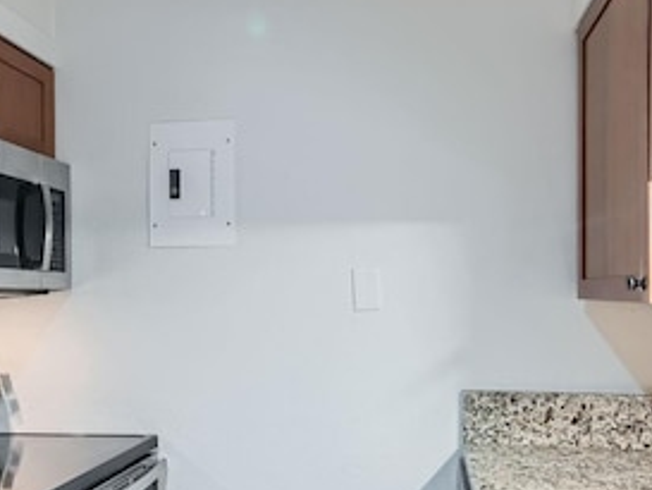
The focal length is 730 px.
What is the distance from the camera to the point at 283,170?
84.0 inches

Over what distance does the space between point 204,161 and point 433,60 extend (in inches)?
28.3

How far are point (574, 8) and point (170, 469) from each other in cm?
174

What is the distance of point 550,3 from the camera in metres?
2.06

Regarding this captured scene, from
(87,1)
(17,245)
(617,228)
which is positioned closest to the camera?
(617,228)

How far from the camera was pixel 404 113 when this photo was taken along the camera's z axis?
2.10m

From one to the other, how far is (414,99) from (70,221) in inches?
42.8

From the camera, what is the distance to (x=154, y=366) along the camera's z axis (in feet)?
7.07

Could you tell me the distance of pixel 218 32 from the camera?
2200 mm

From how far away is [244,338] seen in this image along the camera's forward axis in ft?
6.96

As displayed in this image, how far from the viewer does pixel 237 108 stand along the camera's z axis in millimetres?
2171

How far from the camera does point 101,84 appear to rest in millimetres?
2253

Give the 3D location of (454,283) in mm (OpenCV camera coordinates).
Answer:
(361, 110, 2044)

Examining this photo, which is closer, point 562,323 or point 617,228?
point 617,228

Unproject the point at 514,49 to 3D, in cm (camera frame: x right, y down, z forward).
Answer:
(52, -54, 207)

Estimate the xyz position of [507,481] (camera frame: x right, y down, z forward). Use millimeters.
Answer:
(402, 526, 1590)

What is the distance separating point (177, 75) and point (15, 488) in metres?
1.24

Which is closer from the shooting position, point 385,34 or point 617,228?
point 617,228

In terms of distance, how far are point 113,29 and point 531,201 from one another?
1.35m

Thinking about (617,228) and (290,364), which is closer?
(617,228)

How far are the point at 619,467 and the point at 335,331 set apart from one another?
0.82 m

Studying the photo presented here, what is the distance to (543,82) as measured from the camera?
6.73ft

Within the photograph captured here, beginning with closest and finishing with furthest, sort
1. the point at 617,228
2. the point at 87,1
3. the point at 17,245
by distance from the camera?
the point at 617,228, the point at 17,245, the point at 87,1
